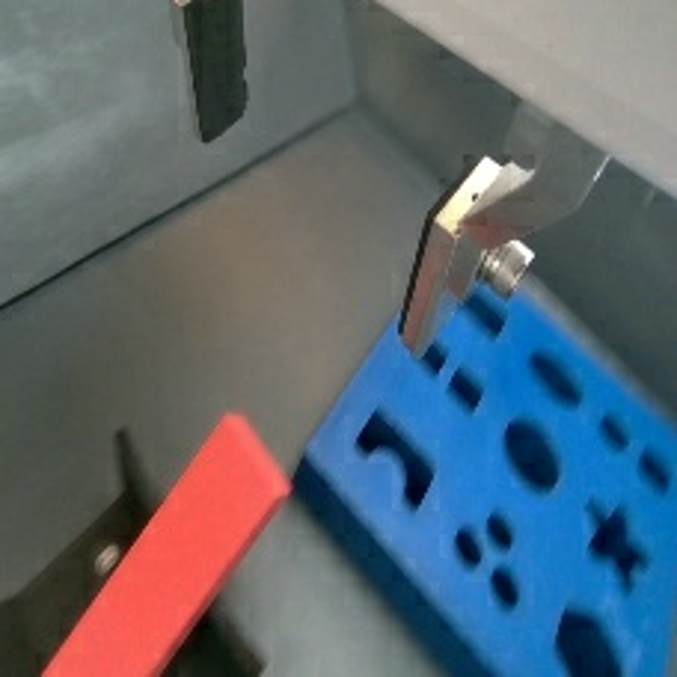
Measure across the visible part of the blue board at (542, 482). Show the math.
Physical size ≈ 24.2 cm
Edge pixels: (411, 626), (627, 389)
Size in the image = √((627 − 411)² + (626 − 389)²) = 321 px
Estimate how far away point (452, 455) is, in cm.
32.1
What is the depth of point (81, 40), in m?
0.383
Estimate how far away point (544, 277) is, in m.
0.488
